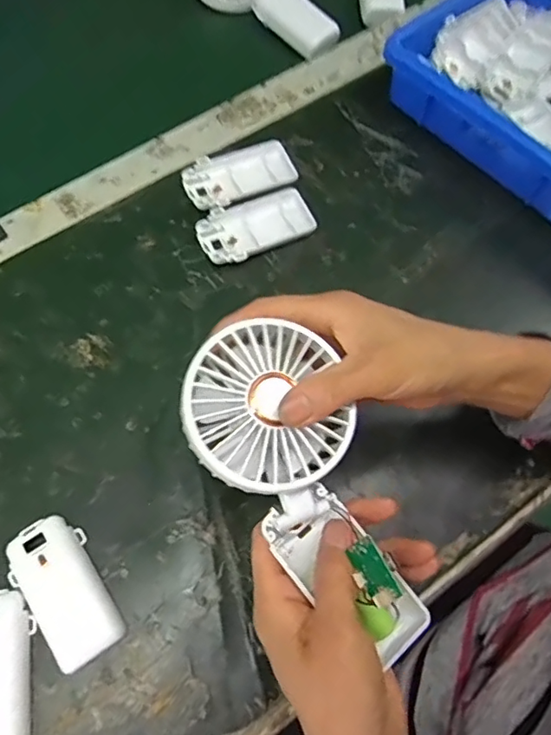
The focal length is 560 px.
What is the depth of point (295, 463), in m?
0.25
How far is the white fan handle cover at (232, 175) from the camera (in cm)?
48.7
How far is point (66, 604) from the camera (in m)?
0.35
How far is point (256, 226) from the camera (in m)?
0.46
